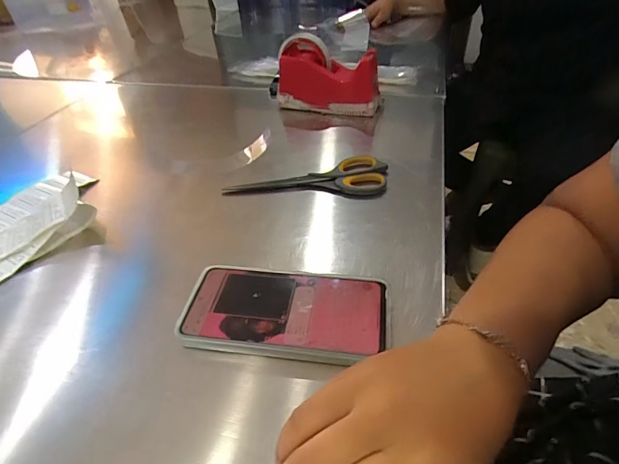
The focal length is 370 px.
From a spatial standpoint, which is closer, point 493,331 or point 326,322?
point 493,331

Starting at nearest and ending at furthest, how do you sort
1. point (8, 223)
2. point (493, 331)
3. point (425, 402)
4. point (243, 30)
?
point (425, 402), point (493, 331), point (8, 223), point (243, 30)

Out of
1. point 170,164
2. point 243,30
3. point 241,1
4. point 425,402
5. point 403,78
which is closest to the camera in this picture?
point 425,402

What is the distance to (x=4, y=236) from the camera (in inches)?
15.96

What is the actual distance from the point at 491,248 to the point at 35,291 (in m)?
1.14

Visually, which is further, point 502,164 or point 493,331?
point 502,164

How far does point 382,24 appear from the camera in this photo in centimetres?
113.6

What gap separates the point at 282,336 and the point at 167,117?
0.72 meters

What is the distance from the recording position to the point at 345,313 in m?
0.30

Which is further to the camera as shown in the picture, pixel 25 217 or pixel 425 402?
pixel 25 217

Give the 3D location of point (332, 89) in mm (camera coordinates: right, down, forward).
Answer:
(39, -239, 628)

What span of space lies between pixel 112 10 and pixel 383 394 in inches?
61.53

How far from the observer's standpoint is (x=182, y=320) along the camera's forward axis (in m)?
0.31

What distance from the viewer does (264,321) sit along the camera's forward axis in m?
0.30

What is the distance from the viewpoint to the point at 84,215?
1.387 ft

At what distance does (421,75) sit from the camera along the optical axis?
69.3cm

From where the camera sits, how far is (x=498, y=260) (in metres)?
0.28

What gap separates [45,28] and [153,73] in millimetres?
541

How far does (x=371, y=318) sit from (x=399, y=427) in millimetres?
129

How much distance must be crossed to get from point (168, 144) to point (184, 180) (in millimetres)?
521

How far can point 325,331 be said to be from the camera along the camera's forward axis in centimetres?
28.8

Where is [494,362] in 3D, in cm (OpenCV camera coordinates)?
(9.7, 6.9, 19.7)

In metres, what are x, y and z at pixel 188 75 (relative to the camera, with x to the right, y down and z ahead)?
(-0.339, -0.437, 1.045)
